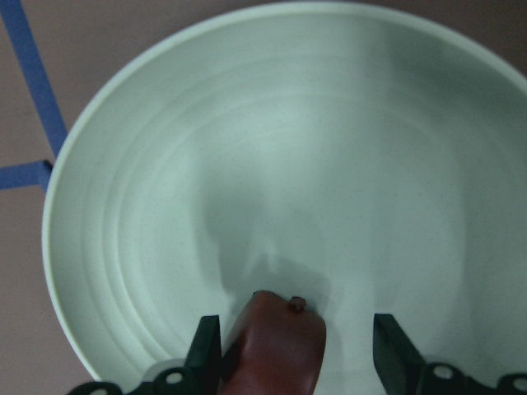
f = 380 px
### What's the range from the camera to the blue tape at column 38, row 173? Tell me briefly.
Somewhere near 166 millimetres.

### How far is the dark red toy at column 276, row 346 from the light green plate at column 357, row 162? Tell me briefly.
My estimate is 77 millimetres.

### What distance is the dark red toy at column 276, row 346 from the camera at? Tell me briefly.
The depth is 147 millimetres.

